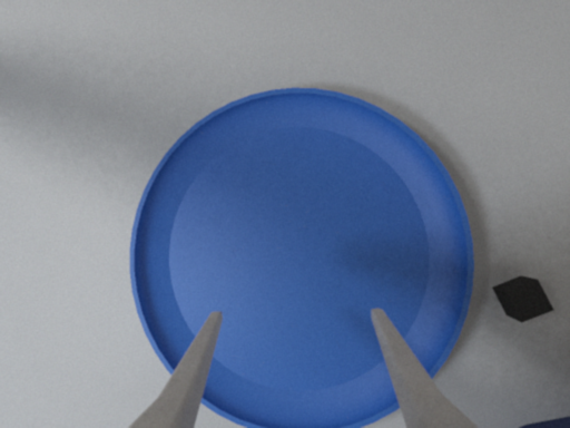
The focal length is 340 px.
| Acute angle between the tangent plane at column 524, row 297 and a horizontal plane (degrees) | 0 |
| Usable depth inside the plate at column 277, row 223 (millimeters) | 13 |
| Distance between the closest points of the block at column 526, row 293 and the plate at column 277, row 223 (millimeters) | 16 |
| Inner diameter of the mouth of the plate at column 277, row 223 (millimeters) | 186 |
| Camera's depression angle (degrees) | 80 |
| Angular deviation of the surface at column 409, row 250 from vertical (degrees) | 90 |
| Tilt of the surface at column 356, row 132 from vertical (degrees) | 65 |
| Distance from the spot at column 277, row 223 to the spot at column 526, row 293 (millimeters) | 134 |
